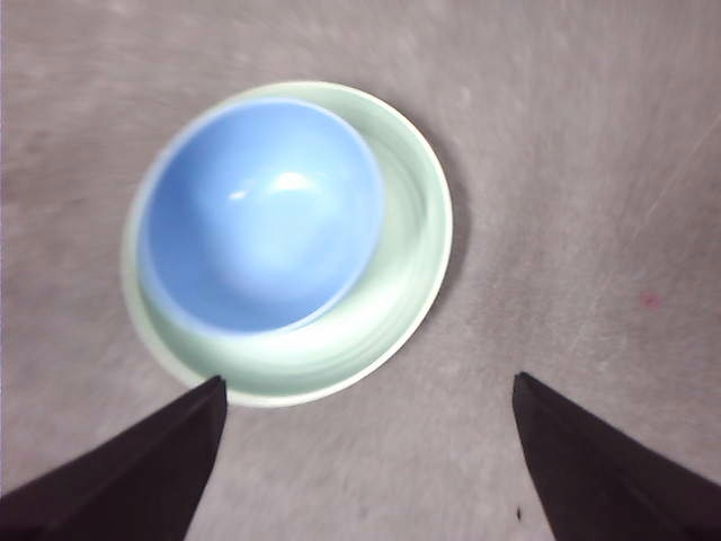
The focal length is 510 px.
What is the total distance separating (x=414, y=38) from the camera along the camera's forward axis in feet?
1.16

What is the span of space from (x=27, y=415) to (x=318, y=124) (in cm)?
26.2

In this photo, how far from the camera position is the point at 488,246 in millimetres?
304

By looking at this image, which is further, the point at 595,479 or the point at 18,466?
the point at 18,466

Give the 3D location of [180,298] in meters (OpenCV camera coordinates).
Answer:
(-0.104, 0.016, 0.282)

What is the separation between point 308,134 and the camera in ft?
0.99

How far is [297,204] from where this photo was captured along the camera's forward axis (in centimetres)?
33.2

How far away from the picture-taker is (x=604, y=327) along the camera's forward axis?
0.921ft

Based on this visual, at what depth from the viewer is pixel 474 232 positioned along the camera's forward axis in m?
0.31

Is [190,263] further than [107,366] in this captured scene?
No

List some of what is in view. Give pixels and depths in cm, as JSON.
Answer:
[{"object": "plate", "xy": [394, 293], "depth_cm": 30.1}, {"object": "bowl", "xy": [261, 210], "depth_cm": 33.4}]

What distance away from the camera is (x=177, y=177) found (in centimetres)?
30.2

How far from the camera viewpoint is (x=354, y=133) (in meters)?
0.28

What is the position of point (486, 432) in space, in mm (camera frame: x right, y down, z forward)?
(63, 89, 276)

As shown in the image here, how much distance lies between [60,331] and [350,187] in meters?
0.22

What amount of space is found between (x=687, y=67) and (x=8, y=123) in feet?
1.59

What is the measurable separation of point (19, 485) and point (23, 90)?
0.29 metres

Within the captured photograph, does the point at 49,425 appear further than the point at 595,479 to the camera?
Yes
